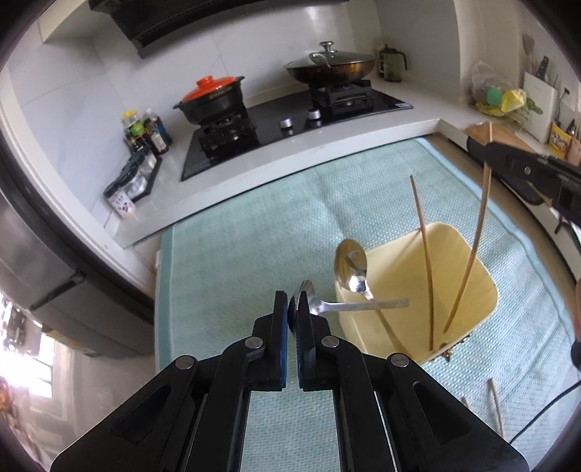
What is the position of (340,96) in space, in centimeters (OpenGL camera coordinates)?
(16.3, 45.5, -59.1)

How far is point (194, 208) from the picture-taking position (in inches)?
19.50

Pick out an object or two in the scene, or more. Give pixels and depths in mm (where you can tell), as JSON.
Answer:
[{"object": "mat", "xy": [254, 236], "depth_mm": 424}, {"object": "yellow utensil holder", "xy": [466, 249], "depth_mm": 185}, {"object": "steel spoon", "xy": [349, 306]}, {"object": "stove", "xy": [291, 120], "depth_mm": 589}]

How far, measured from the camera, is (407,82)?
2.282 ft

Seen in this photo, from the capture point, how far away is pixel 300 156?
18.75 inches

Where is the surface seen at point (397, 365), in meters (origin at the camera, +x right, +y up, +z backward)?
(0.038, -0.043, -0.062)

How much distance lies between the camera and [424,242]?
0.219 m

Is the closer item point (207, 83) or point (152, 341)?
point (207, 83)

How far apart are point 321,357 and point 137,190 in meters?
0.672

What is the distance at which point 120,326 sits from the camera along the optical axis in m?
0.698

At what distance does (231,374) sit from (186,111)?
27.28 inches

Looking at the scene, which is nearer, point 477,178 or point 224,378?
point 224,378

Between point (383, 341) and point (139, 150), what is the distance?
868mm

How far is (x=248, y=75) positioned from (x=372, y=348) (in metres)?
0.977

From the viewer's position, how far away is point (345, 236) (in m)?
0.375

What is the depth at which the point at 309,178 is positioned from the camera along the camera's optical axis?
1.591ft

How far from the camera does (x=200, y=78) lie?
675 millimetres

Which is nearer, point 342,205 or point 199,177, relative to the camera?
point 342,205
